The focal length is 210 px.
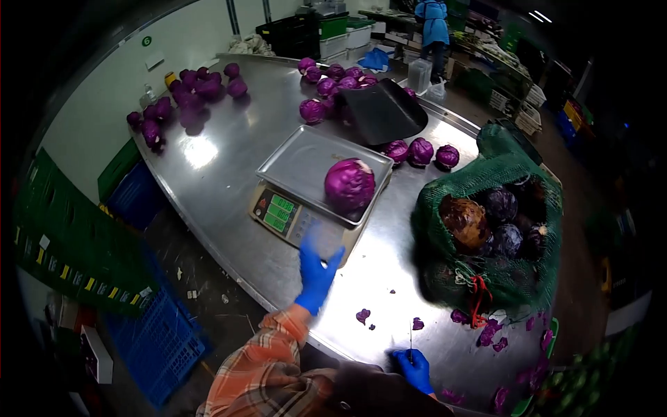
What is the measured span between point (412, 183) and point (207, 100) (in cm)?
114.9

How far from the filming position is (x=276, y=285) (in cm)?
53.8

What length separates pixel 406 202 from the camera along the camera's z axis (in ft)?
2.191

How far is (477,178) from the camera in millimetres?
506

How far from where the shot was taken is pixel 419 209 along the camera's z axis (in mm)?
568

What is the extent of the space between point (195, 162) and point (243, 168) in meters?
0.261

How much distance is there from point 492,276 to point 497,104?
10.117ft

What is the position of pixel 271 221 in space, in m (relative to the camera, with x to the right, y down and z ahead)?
(-0.191, 0.037, 0.595)

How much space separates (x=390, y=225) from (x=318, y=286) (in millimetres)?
315

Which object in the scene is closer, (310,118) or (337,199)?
(337,199)

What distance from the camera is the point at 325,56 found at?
207.8cm

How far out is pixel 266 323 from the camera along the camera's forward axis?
346 millimetres

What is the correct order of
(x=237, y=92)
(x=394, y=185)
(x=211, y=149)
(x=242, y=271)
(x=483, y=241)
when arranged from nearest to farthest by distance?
(x=483, y=241) → (x=242, y=271) → (x=394, y=185) → (x=211, y=149) → (x=237, y=92)

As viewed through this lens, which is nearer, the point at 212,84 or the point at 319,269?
the point at 319,269

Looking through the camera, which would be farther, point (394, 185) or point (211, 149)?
point (211, 149)

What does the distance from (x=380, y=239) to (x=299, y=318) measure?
339 mm

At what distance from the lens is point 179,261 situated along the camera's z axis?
49.63 inches

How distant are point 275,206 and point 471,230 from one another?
505 millimetres

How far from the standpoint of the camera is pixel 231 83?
2.906 ft

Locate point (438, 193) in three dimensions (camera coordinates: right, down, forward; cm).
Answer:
(26.0, -4.1, 50.8)

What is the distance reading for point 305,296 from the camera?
1.289 ft

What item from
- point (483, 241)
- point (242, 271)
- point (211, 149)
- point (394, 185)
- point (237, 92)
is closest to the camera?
point (483, 241)

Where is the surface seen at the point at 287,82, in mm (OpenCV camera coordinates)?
(-622, -1558, 2244)
